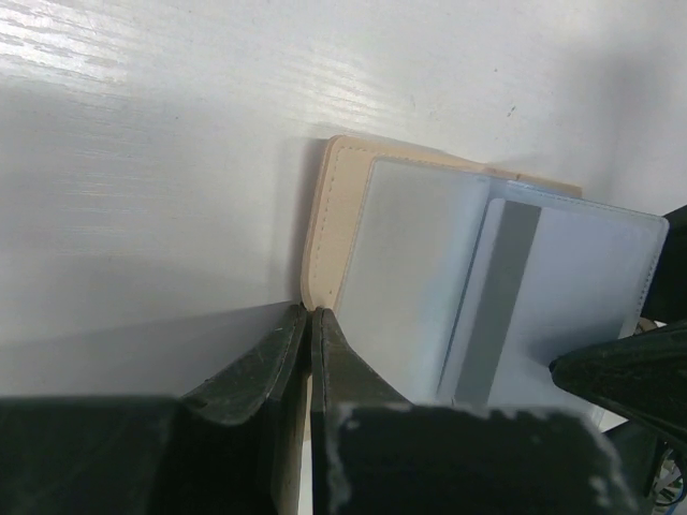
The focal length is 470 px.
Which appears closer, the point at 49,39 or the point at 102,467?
the point at 102,467

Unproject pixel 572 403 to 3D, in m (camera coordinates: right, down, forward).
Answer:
(0.086, 0.055, 0.177)

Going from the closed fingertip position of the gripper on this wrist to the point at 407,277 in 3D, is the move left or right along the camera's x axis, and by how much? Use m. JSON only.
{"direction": "right", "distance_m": 0.033}

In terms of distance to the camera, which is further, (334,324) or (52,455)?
(334,324)

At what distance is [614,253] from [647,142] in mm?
141

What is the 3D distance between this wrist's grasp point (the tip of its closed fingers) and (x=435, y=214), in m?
0.059

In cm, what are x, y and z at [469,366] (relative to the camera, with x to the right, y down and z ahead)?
(5.2, 4.5, 19.5)

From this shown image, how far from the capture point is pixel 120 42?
10.3 cm

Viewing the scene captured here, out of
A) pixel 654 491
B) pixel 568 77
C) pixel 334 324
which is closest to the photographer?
pixel 334 324

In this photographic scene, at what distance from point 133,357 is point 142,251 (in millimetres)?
30

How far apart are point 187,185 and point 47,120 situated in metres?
0.034

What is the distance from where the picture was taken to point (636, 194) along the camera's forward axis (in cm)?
27.1

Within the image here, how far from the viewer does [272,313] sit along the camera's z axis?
146 mm

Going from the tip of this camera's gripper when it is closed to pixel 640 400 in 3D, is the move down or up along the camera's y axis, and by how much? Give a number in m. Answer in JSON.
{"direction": "down", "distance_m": 0.030}

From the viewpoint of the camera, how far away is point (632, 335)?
0.557ft

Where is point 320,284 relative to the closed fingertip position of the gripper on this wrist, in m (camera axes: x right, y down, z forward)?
(0.002, -0.009, 0.001)

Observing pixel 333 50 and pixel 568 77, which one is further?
pixel 568 77

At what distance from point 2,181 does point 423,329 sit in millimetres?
143

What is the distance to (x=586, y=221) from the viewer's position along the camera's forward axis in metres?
0.164

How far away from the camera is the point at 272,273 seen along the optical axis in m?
0.143

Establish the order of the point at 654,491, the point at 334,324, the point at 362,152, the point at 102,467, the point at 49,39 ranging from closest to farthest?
the point at 102,467 < the point at 49,39 < the point at 334,324 < the point at 362,152 < the point at 654,491

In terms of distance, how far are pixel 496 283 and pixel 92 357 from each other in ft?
0.468

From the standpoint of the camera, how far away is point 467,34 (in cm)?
16.5

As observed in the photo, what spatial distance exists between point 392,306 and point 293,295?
0.040 metres

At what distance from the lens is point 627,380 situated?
0.510 ft

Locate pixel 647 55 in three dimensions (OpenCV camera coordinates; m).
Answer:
(0.154, -0.102, 0.240)

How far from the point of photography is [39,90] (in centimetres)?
9.7
